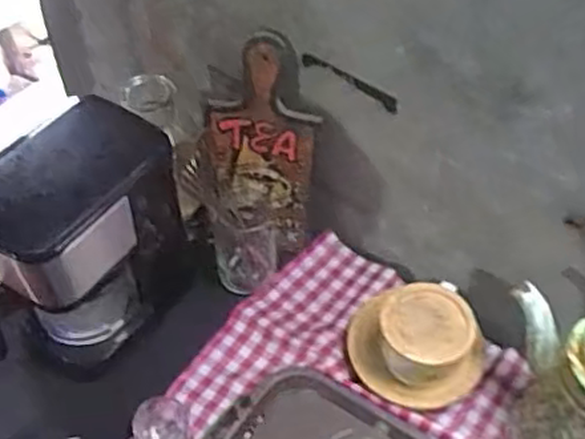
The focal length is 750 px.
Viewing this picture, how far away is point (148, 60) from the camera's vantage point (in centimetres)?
102.1

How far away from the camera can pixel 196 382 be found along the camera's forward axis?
2.829ft

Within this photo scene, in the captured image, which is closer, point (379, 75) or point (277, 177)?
point (379, 75)

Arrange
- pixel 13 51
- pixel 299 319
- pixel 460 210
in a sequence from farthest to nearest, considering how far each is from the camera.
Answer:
pixel 13 51 → pixel 299 319 → pixel 460 210

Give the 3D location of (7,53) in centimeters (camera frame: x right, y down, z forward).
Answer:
(-93.0, -54.0, 247.8)

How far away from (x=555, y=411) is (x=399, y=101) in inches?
13.80

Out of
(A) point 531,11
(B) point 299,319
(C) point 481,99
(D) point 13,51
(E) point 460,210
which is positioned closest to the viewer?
(A) point 531,11

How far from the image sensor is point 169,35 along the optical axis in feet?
3.145

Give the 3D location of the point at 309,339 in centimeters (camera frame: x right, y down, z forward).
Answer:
(2.0, 14.3, 89.3)

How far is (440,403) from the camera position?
0.841 meters

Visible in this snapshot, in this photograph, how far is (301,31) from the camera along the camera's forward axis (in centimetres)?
79.8

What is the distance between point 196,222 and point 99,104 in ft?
0.791

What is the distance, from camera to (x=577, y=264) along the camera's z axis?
769 millimetres

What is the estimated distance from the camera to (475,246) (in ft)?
2.794

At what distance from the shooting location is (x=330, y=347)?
0.883 metres

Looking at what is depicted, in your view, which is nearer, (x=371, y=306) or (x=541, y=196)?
(x=541, y=196)

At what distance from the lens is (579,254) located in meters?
0.759

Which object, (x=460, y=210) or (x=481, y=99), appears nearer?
(x=481, y=99)

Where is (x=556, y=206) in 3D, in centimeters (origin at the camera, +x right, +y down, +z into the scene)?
(25.9, -1.2, 73.4)

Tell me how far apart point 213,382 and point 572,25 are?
0.533 metres

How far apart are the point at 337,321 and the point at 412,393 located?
132 millimetres

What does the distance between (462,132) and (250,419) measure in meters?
0.384

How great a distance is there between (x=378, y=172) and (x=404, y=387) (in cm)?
24.7
